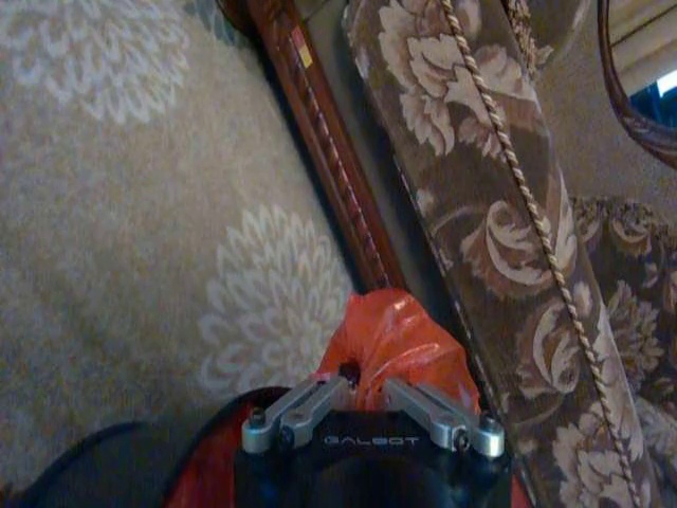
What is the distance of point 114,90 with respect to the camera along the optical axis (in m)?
0.488

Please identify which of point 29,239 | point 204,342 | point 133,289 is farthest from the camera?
point 204,342

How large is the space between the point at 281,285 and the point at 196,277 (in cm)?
17.2

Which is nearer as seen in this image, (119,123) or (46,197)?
(46,197)

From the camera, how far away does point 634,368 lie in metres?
1.109

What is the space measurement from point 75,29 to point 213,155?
21.6 centimetres

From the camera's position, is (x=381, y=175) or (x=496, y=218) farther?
(x=381, y=175)

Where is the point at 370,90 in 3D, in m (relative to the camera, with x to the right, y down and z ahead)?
(0.043, -0.201, 0.552)

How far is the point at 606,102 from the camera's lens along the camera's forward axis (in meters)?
1.200

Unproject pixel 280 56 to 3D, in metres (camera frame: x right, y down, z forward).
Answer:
(-0.121, -0.291, 0.665)

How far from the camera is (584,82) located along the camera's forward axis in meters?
1.179

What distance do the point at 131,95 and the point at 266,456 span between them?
1.738 feet

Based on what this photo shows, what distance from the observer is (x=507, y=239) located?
54.6 centimetres

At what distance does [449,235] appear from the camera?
0.568 meters

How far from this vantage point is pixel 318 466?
0.121 m

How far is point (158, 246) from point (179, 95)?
21.2 centimetres

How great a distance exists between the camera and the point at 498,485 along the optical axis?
0.116 m

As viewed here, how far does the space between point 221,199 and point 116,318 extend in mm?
226

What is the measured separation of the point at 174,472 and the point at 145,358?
0.287 metres

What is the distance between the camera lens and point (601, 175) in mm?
1212

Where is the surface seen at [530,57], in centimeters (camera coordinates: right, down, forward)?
(32.2, -25.8, 59.1)

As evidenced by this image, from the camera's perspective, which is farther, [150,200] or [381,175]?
[381,175]

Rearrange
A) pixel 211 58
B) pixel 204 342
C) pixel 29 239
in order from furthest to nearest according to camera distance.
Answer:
pixel 211 58 → pixel 204 342 → pixel 29 239
